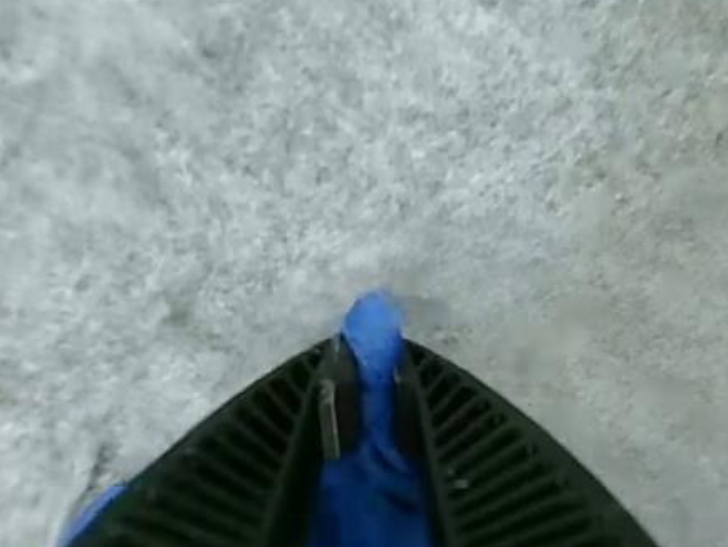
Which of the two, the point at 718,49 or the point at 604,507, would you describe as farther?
the point at 718,49

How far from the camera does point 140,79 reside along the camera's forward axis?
11.6 cm

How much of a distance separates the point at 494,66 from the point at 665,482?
86 mm

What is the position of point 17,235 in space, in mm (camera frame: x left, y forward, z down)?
(54, 122, -6)

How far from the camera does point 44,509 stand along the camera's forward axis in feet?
0.43

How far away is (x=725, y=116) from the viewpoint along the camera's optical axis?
0.418 feet

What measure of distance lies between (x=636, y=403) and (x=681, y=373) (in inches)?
0.40

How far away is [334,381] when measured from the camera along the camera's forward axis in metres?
0.12

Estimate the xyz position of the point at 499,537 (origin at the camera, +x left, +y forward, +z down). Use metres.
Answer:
(-0.015, 0.087, 0.030)

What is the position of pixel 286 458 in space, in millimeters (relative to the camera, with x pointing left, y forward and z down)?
(10, 101, 24)

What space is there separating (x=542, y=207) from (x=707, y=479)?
0.07 meters

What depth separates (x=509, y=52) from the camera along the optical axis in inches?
4.75

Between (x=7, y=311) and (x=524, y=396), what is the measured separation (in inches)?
3.47

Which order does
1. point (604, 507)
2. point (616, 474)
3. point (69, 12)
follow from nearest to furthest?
point (604, 507)
point (69, 12)
point (616, 474)

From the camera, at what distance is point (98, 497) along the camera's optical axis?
0.437ft

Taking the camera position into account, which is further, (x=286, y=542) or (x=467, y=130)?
(x=467, y=130)

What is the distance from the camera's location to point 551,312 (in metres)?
0.14

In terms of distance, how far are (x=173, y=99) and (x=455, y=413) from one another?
0.208 feet

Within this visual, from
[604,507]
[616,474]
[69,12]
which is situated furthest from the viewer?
[616,474]

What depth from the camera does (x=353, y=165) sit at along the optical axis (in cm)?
12.3

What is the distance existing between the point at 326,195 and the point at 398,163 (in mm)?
13

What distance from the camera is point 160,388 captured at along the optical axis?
130mm
